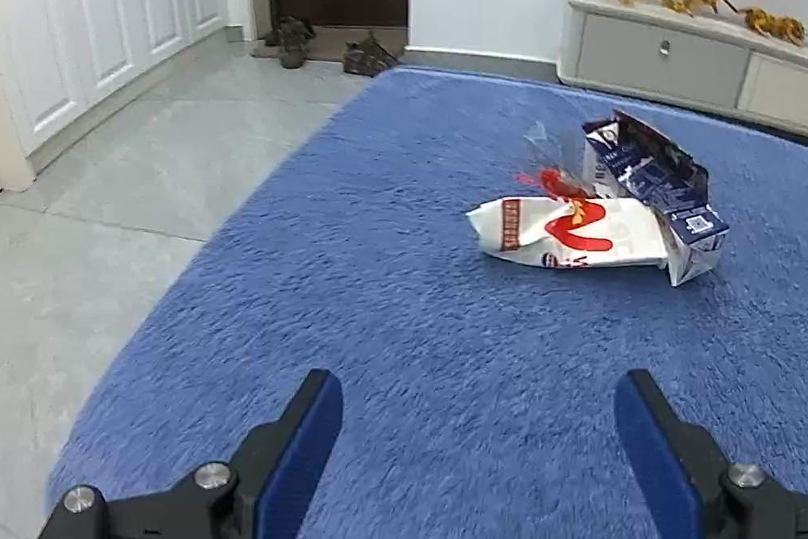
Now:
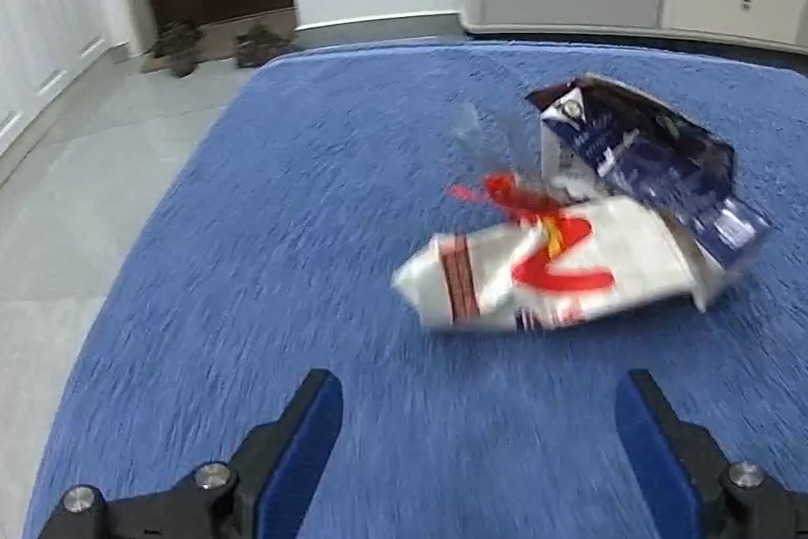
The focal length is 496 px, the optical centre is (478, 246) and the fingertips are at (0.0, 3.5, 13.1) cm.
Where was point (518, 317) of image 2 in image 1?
[544, 256]
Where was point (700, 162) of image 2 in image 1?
[690, 183]
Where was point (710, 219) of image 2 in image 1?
[684, 216]
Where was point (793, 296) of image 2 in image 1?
[752, 298]
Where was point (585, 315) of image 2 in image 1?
[588, 262]
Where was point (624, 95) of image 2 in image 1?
[647, 131]
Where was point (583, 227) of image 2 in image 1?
[600, 211]
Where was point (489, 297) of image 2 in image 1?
[527, 237]
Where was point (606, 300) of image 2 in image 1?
[604, 257]
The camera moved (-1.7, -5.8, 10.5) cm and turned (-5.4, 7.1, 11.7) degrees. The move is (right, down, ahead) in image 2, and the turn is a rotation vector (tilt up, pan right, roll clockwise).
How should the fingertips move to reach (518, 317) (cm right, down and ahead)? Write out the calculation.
Same point in image 1: (544, 256)
Lens distortion: small
With the camera's turn undone = (544, 256) rotated by (5.4, -7.1, -11.7) degrees = (479, 202)
Shift in y = 202 − 317 = -115 px
Pixels from centre = 202 − 246 = -44 px
Depth = (focal length × move down − pixels from centre × move ahead) ÷ shift = (496 × (-5.8) − (-44) × 10.5) ÷ (-115) = (-2876.8 − (-462)) ÷ (-115) = -2414.8 ÷ (-115) = 21.0 cm
Right of the camera = (x − centre x) × depth ÷ focal length = (518 − 478) × 21.0 ÷ 496 = 1.7 cm
Down from the camera = (y − centre y) × depth ÷ focal length = (317 − 246) × 21.0 ÷ 496 = 3.0 cm
Offset = (right, down, depth) − fingertips = (1.7, 3.0, 21.0) − (0.0, 3.5, 13.1) = (1.7, -0.5, 7.9) cm
Is that point where the fingertips would close? no
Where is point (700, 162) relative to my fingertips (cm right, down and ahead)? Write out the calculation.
Same point in image 1: (690, 183)
Lens distortion: noticeable, but triangulation still works here
With the camera's turn undone = (690, 183) rotated by (5.4, -7.1, -11.7) degrees = (603, 104)
Shift in x = 603 − 700 = -97 px
Pixels from centre = 603 − 478 = 125 px
Depth = (focal length × move right − pixels from centre × move ahead) ÷ shift = (496 × (-1.7) − 125 × 10.5) ÷ (-97) = (-843.2 − 1312.5) ÷ (-97) = -2155.7 ÷ (-97) = 22.2 cm
Right of the camera ≈ 10.8 cm
Down from the camera ≈ -4.1 cm
Offset = (right, down, depth) − fingertips = (10.8, -4.1, 22.2) − (0.0, 3.5, 13.1) = (10.8, -7.6, 9.1) cm
Is that point where the fingertips would close? no
